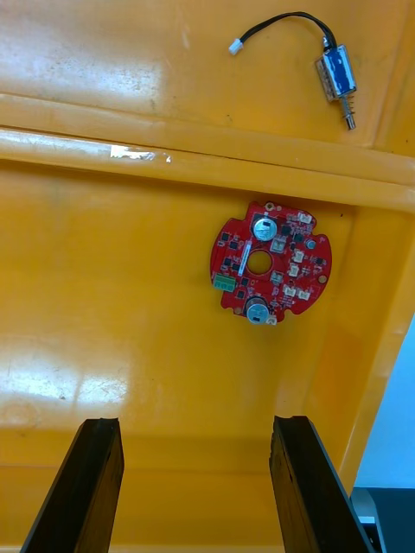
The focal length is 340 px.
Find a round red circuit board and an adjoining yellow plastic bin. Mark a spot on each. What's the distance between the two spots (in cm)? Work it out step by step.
Round red circuit board: at (270, 262), depth ≈ 26.3 cm
Adjoining yellow plastic bin: at (103, 53), depth ≈ 21.7 cm
Difference in the image plane ≈ 17.8 cm
Depth difference = 26.3 - 21.7 = 4.6 cm
Total distance = sqrt(difference in the image plane^2 + depth difference^2) = sqrt(17.8^2 + 4.6^2) = 18.4 cm
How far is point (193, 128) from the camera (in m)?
0.17
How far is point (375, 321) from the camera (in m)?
0.23
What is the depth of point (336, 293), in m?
0.28
